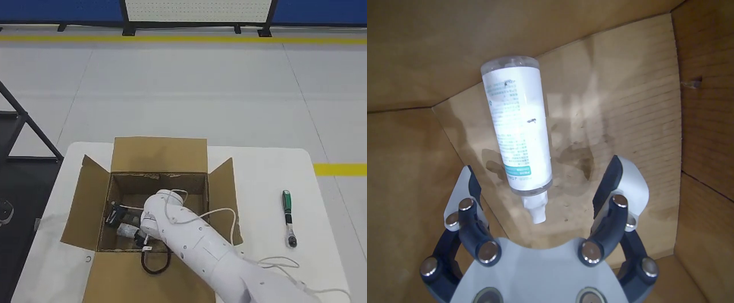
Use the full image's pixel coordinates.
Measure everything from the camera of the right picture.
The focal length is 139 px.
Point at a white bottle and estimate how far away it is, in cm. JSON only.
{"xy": [516, 123], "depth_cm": 9.8}
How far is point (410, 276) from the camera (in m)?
0.082
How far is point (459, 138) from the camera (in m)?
0.142
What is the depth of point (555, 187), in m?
0.157
